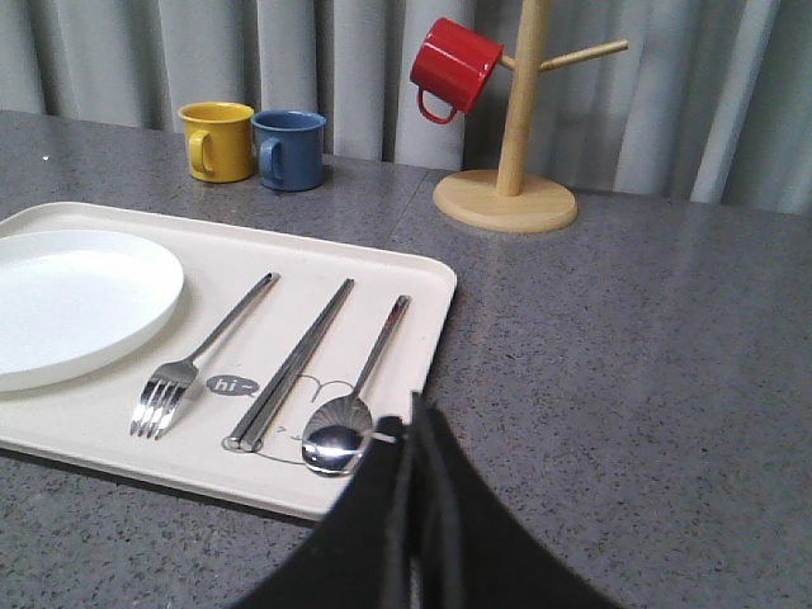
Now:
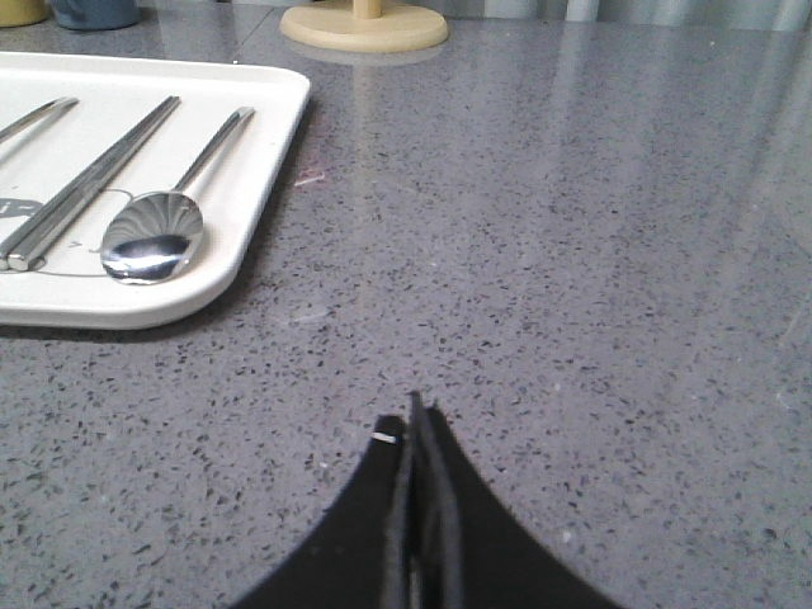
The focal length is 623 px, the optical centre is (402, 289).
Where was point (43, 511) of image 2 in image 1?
out of view
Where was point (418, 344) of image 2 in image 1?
hidden
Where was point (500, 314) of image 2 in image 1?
[592, 548]
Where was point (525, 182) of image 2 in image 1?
[629, 403]
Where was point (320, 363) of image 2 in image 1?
hidden
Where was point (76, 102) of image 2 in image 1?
[279, 277]
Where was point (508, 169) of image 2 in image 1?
[615, 386]
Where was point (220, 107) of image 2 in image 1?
[384, 291]
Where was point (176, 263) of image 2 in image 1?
[352, 457]
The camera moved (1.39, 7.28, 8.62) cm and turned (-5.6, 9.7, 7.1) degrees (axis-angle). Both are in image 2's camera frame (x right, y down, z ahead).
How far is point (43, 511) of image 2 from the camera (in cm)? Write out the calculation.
Same point in image 1: out of view, so can't triangulate
Depth by eye ≈ 15.5 cm
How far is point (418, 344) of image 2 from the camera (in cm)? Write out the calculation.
Same point in image 1: hidden, so can't triangulate
Depth by eye ≈ 21.3 cm
